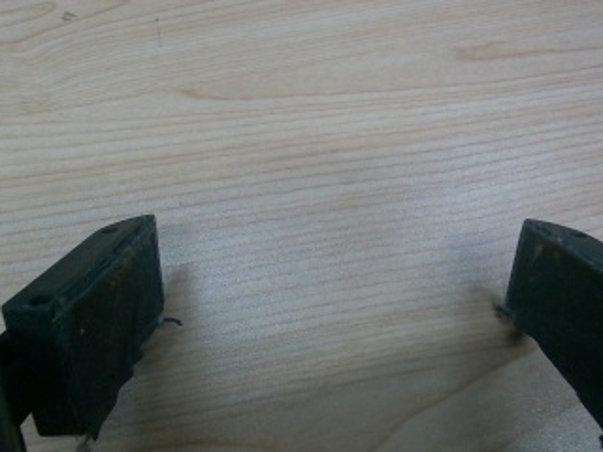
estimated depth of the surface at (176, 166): 11.8 cm
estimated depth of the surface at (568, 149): 12.1 cm
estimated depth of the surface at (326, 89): 13.1 cm
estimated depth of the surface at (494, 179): 11.6 cm
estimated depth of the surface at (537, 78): 13.4 cm
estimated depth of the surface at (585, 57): 13.8 cm
